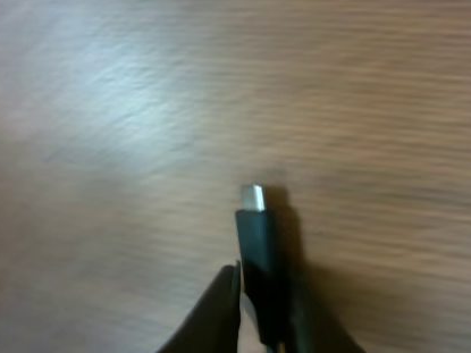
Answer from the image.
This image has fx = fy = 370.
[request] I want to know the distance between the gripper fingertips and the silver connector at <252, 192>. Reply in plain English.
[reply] It measures 0.9 inches.
